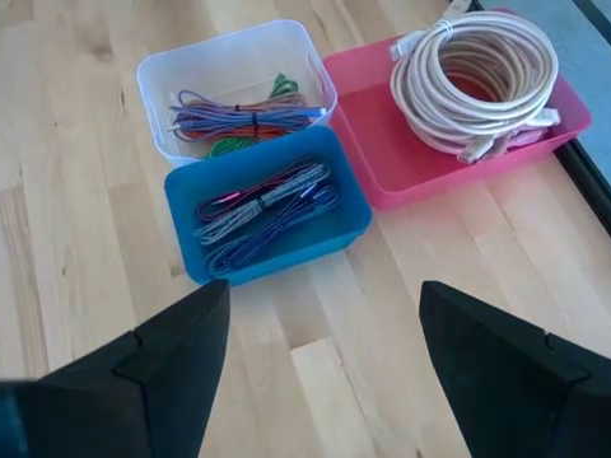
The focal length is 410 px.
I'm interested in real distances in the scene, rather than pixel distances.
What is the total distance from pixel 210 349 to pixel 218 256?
1.181 feet

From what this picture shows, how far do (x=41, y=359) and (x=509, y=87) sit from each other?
57.9cm

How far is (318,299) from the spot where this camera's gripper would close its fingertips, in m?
0.34

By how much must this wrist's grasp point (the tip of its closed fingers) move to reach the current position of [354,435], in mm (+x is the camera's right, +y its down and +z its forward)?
(40, 180, 288)

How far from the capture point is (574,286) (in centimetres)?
45.4

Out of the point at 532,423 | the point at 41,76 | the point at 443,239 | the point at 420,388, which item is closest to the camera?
the point at 532,423

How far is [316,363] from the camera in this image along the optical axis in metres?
0.42

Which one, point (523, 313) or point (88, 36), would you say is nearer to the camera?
point (523, 313)

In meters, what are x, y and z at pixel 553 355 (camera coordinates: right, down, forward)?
(0.040, 0.020, 0.068)

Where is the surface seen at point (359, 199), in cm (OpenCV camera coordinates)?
(5.4, -3.1, 42.3)

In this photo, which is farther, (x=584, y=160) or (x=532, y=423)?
(x=584, y=160)

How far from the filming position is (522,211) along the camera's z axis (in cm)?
48.3

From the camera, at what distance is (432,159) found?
1.657 feet

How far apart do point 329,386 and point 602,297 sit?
0.31m

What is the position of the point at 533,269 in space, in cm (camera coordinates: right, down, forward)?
(24.9, 4.4, 46.0)

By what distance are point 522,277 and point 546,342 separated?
0.43 metres

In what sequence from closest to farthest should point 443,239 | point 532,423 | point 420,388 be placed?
point 532,423 < point 420,388 < point 443,239

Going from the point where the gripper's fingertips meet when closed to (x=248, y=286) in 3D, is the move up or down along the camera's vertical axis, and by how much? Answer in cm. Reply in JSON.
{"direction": "down", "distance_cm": 4.4}

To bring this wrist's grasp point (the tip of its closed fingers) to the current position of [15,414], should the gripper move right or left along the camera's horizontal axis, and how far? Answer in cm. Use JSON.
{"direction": "left", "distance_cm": 3.1}

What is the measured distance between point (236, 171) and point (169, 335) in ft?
1.28

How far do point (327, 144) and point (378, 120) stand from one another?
10.8 cm

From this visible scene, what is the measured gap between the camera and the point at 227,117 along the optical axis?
0.47m

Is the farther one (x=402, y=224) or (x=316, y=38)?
(x=316, y=38)

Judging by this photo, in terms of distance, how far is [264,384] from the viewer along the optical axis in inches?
16.18

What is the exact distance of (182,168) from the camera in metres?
0.42

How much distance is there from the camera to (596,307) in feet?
1.47

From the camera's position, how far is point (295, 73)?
1.734ft
